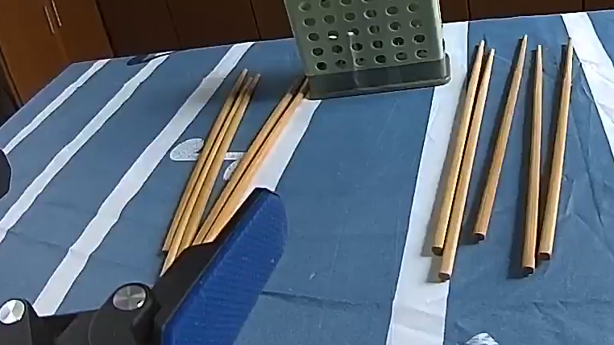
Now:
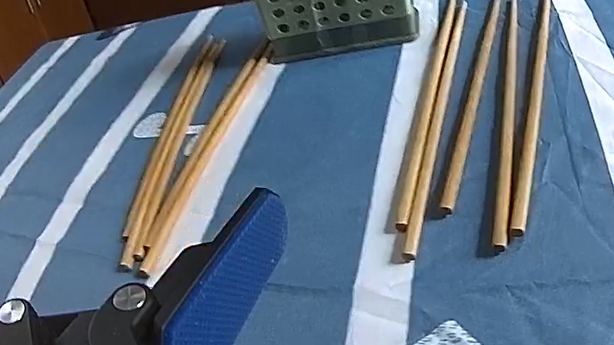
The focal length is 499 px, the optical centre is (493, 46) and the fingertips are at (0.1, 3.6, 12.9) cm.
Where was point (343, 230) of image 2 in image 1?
[382, 253]
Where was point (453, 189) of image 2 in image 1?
[485, 217]
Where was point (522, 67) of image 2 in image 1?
[547, 110]
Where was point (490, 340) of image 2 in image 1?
out of view
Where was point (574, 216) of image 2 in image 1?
[596, 244]
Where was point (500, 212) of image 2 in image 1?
[529, 238]
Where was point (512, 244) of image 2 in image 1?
[540, 267]
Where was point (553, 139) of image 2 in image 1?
[576, 176]
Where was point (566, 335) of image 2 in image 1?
out of view
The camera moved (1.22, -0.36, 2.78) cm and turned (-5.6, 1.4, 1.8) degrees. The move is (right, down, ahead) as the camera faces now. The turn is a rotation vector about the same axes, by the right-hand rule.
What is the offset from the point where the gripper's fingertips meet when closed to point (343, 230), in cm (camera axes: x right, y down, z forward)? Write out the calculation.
In image 1: (382, 253)
Lens distortion: too large to triangulate
Depth by eye ≈ 24.0 cm
Right of the camera ≈ -7.9 cm
Down from the camera ≈ 9.7 cm
From the fingertips = (right, down, depth) - fingertips = (-7.9, 9.7, 24.0) - (0.1, 3.6, 12.9) = (-8.0, 6.1, 11.1) cm
Between the fingers? no
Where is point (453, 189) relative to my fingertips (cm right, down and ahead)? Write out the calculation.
In image 1: (485, 217)
Lens distortion: small
Without the rotation = (485, 217) rotated by (5.6, -1.4, -1.8) degrees = (478, 165)
Disparity in x = 478 - 453 = 25 px
Pixels from centre = 478 - 493 = -15 px
Depth = (focal length × move right - pixels from centre × move ahead) / disparity = (499 × 1.22 - (-15) × 2.78) / 25 = (608.78 - (-41.7)) / 25 = 650.48 / 25 = 26.0 cm
Right of the camera ≈ -2.2 cm
Down from the camera ≈ 7.7 cm
From the fingertips = (right, down, depth) - fingertips = (-2.2, 7.7, 26.0) - (0.1, 3.6, 12.9) = (-2.3, 4.1, 13.1) cm
Between the fingers? no
